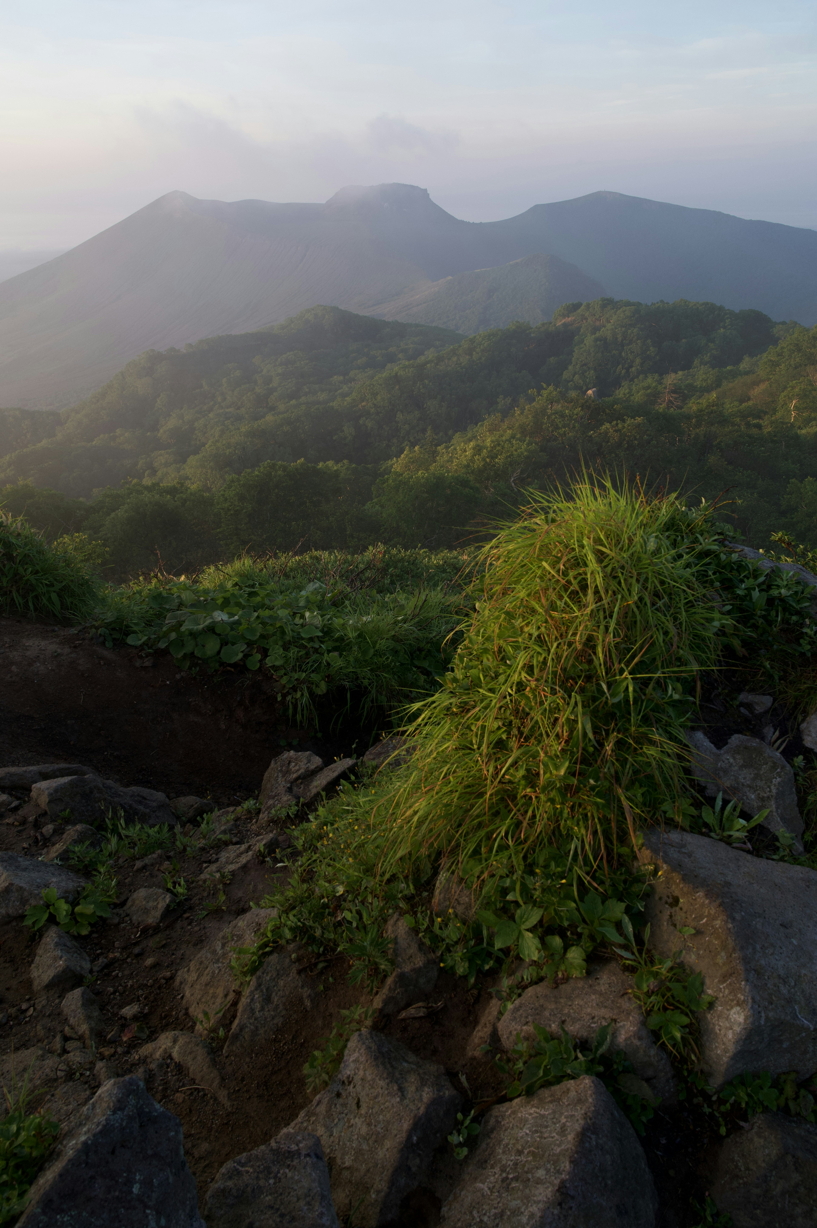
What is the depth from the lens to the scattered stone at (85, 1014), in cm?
220.3
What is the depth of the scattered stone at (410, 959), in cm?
213.3
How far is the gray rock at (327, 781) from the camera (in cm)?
349.4
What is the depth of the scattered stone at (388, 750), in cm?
358.6
